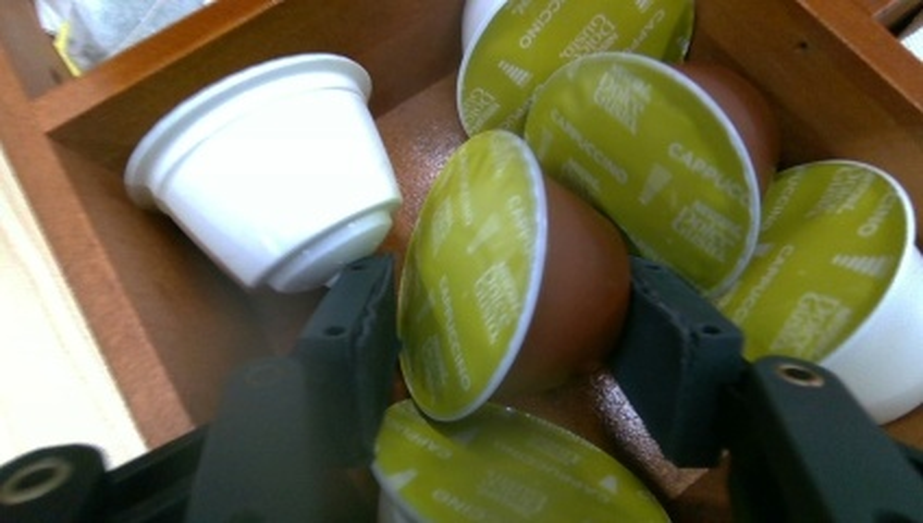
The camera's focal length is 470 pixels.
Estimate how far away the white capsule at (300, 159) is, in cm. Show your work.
Actual size ≈ 4.1 cm
Edge pixels: (190, 234), (369, 114)
Size in the image = sqrt((369 - 190)^2 + (234 - 114)^2) = 216 px
Depth = focal length * actual size / size in the image = 470 * 4.1 / 216 = 8.9 cm
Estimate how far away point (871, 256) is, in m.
0.072
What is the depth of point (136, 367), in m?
0.069
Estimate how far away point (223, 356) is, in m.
0.091
